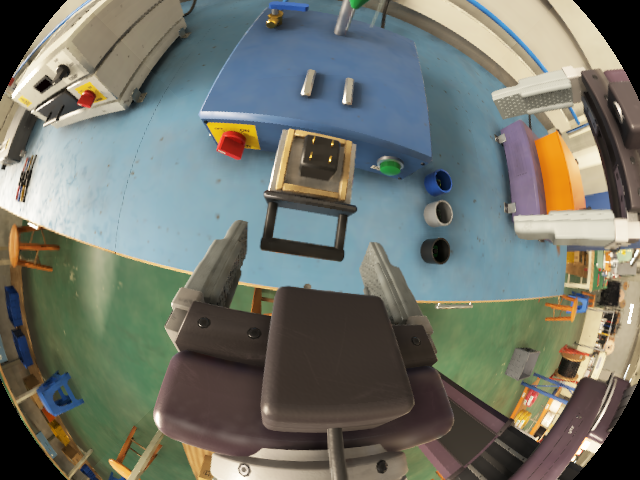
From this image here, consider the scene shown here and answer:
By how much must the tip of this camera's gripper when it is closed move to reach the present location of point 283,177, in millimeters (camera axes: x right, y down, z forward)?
(-20, -55, 4)

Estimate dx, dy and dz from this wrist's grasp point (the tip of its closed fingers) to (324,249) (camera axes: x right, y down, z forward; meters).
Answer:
(0.013, 0.002, 0.000)

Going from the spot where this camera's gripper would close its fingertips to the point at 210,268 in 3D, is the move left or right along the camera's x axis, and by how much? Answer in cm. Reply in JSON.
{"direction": "left", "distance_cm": 4.5}

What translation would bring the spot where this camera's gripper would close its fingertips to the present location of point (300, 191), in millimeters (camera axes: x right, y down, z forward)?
(-6, -44, 6)

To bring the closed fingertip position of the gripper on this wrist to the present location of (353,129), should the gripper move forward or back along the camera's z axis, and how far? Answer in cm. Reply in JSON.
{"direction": "forward", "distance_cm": 4.0}

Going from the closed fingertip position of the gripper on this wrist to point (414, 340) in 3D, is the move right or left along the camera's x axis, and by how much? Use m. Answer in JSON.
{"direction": "right", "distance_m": 0.047}

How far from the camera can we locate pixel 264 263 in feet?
0.87

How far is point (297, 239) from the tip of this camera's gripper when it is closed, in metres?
0.12

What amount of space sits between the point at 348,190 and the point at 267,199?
0.07 metres

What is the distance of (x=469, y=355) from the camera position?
123.5 cm

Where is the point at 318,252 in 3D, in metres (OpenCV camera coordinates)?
(-0.001, 0.009, 0.157)

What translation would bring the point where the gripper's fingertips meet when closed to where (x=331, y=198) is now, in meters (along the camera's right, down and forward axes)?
(0.019, -0.039, 0.010)

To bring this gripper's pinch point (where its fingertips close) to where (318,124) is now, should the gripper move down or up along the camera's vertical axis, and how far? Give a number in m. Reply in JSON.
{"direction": "up", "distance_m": 0.124}

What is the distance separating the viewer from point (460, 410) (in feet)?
1.29

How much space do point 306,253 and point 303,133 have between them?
103 millimetres

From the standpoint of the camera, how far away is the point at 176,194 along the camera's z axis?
0.814 feet

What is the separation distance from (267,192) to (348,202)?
0.07 metres

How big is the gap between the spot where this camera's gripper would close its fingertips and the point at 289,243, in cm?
1.4

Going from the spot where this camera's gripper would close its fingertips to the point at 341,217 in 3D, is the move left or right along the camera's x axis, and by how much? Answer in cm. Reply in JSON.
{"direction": "right", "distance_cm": 2.6}

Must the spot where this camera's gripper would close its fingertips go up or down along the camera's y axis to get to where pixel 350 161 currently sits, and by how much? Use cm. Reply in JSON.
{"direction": "up", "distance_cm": 7.6}
